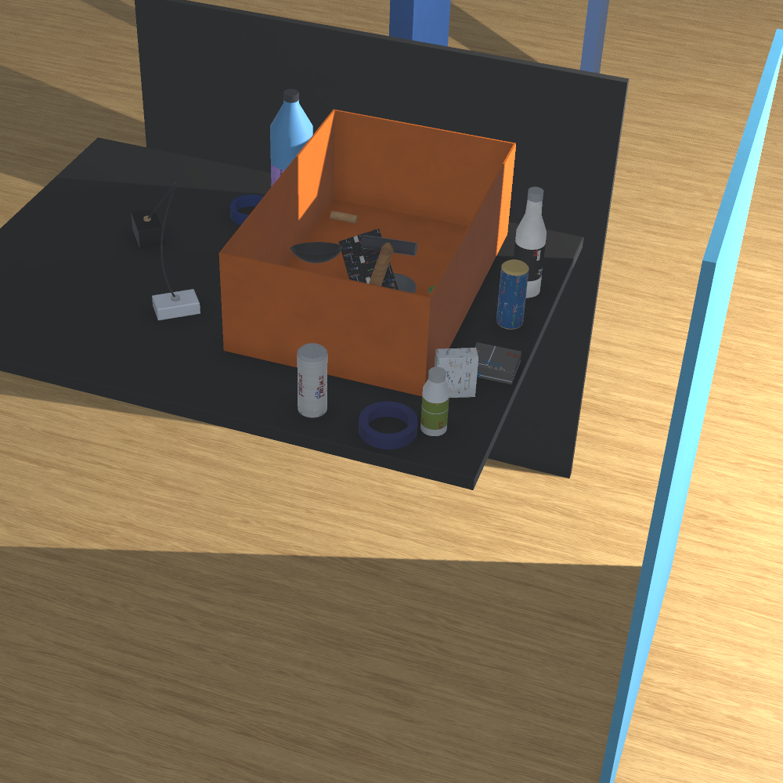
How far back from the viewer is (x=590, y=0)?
5.177 meters

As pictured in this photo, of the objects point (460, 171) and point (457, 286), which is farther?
point (460, 171)

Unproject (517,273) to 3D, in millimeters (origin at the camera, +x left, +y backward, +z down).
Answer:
(-239, -2740, -224)

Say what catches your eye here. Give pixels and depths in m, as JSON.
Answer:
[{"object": "cylinder", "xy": [344, 217], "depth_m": 3.100}, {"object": "can", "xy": [312, 380], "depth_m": 2.531}]

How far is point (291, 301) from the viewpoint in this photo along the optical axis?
2.615m

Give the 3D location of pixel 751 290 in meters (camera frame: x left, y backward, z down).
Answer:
(-1.145, -4.581, -0.323)

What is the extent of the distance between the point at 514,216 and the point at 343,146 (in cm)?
52.5

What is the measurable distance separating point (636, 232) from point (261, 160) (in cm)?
170.7

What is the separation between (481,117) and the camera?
3297 mm

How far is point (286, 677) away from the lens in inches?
128.99

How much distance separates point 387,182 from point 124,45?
121.04 inches

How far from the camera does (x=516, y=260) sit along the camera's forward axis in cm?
277.3

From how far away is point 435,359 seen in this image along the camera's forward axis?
2.615 meters

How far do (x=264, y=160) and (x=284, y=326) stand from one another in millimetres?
1024

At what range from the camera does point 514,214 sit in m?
3.419

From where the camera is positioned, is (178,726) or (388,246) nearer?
(388,246)

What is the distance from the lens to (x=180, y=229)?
307.0cm
